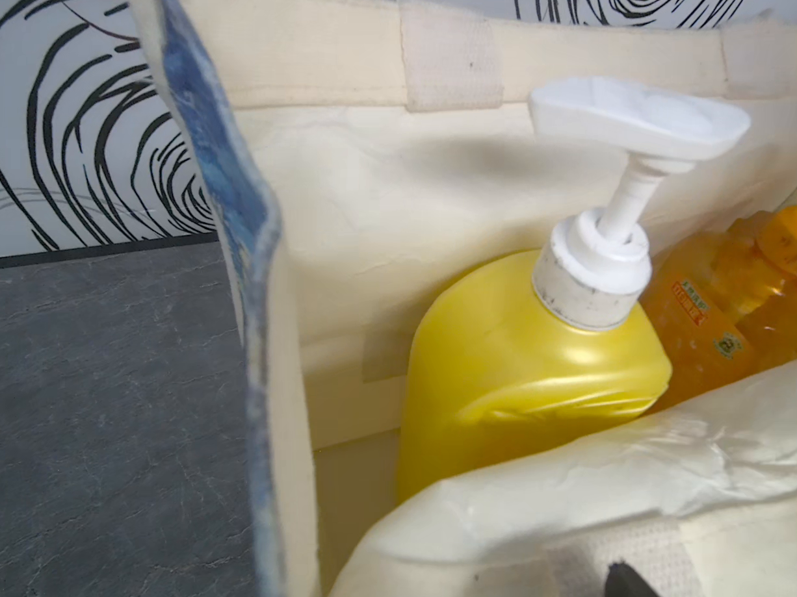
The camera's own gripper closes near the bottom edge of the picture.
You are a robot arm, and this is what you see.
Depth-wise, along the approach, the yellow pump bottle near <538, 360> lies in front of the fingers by 7 centimeters.
